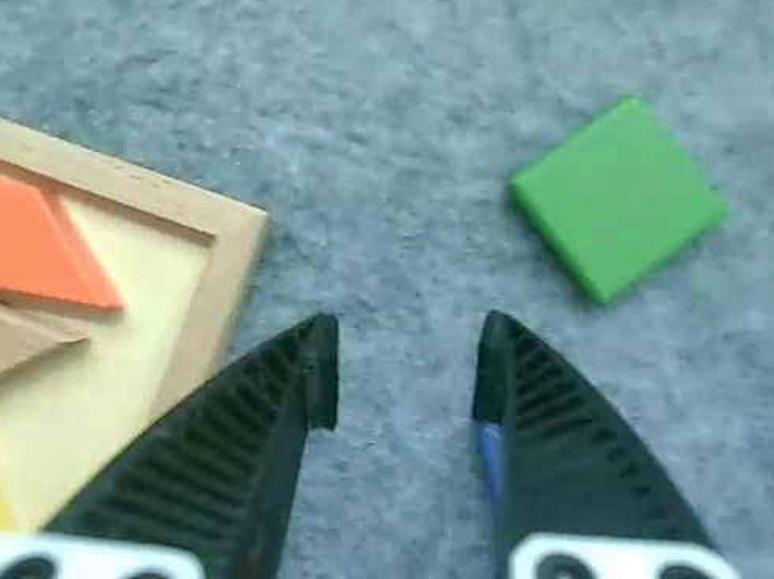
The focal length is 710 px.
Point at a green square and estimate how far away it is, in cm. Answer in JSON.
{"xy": [614, 198], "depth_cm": 16.0}
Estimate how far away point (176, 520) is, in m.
0.080
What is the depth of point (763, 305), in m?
0.164
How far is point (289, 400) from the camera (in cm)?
10.4
